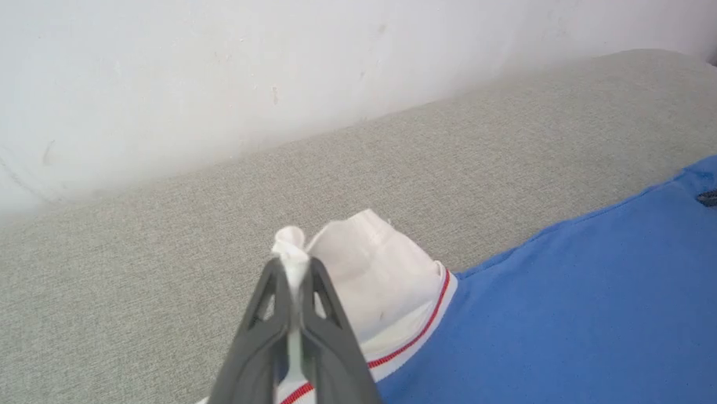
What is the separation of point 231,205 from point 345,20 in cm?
23.0

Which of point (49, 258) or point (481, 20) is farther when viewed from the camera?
point (481, 20)

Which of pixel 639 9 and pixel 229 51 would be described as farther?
pixel 639 9

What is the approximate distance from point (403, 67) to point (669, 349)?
1.221 feet

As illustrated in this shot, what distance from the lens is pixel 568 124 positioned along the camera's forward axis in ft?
1.35

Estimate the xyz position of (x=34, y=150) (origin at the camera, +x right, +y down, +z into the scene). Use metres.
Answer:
(-0.297, -0.050, 0.318)

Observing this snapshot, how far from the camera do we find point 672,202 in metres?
0.31

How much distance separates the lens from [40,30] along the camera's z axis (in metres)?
0.27

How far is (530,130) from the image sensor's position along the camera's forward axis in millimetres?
398

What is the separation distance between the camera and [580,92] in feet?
1.54

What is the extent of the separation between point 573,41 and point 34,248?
69.9 centimetres

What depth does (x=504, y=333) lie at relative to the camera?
218 mm

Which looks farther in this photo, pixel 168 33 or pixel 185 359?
pixel 168 33

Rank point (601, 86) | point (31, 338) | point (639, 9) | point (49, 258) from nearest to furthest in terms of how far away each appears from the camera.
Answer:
1. point (31, 338)
2. point (49, 258)
3. point (601, 86)
4. point (639, 9)

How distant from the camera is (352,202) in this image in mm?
297

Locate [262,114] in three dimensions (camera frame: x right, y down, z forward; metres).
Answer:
(-0.106, -0.095, 0.421)

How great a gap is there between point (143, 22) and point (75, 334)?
0.816 feet

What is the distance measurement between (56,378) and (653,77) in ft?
2.20

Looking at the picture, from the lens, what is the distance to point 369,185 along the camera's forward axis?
0.31 m

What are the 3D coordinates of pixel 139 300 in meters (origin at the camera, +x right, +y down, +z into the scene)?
(-0.135, 0.060, 0.218)

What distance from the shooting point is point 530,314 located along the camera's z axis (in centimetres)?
22.8

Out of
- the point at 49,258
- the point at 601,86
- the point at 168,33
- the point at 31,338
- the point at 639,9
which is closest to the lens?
the point at 31,338

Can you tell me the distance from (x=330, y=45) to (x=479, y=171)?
20.0 cm
